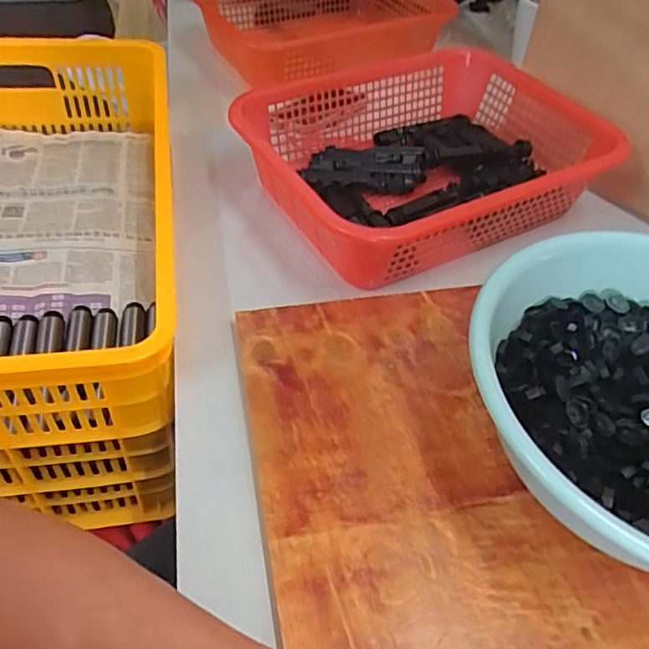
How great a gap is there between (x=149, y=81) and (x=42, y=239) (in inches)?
11.83

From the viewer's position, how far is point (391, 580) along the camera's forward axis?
39.6 cm

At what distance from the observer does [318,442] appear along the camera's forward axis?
0.464 m

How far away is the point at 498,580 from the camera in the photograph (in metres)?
0.402

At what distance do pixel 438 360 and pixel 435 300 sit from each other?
7.3 cm

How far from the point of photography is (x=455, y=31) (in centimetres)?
128.1

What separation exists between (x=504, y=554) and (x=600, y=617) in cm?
6.9

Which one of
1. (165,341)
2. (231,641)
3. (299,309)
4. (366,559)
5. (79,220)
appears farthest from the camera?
(79,220)

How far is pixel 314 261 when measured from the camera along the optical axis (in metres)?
0.634

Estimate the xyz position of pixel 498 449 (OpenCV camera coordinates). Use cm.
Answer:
(14.1, 10.1, 46.9)

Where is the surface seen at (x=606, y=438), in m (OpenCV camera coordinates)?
(0.221, 0.089, 0.456)

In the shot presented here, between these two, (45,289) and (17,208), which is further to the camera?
(17,208)

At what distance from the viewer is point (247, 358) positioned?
0.520 m

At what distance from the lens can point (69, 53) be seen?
82.3 cm

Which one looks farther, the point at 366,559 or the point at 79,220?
the point at 79,220

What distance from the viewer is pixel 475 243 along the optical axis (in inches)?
25.43

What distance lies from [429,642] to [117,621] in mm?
197

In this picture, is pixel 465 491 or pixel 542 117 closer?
pixel 465 491

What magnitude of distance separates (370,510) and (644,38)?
23.58 inches

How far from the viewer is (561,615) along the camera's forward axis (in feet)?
1.272

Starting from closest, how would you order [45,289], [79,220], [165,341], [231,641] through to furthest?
[231,641], [165,341], [45,289], [79,220]

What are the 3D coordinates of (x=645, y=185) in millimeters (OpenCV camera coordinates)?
(383, -166, 695)

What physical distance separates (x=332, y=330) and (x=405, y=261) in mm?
106
